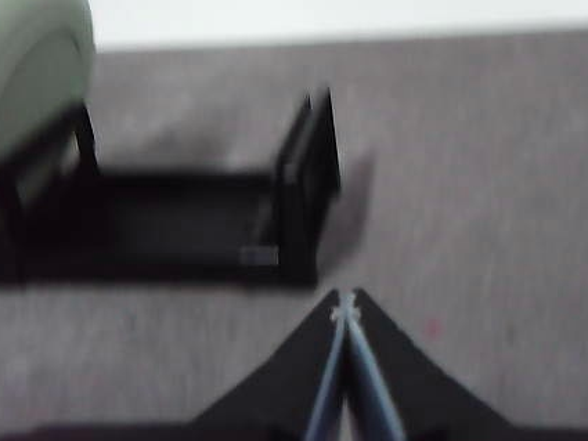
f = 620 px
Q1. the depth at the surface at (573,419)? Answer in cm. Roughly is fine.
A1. About 26 cm from the camera.

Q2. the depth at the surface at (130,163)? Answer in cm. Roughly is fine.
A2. About 52 cm from the camera.

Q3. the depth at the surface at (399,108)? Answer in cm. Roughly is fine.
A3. About 55 cm from the camera.

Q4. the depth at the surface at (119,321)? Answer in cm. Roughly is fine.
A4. About 35 cm from the camera.

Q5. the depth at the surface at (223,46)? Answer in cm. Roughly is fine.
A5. About 78 cm from the camera.

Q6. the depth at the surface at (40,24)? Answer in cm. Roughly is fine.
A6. About 35 cm from the camera.

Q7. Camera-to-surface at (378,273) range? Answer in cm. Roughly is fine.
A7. Maybe 36 cm.

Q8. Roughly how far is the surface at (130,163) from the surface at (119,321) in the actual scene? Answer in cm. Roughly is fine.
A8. About 20 cm.

